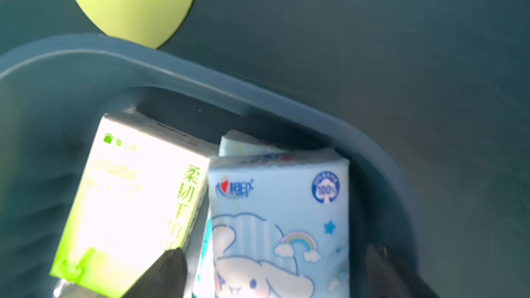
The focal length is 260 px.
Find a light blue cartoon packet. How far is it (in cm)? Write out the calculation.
Pixel: (280, 196)
Endpoints: (214, 258), (348, 256)
Size in pixels = sqrt((348 - 214)**2 + (258 - 256)**2) = 134 px
True size ~ 5.0 cm
Distance from the camera = focal length * true size / size in pixels = 260 * 5.0 / 134 = 9.7 cm
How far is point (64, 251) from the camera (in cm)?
11.9
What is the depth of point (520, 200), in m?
0.155
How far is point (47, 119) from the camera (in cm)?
10.5
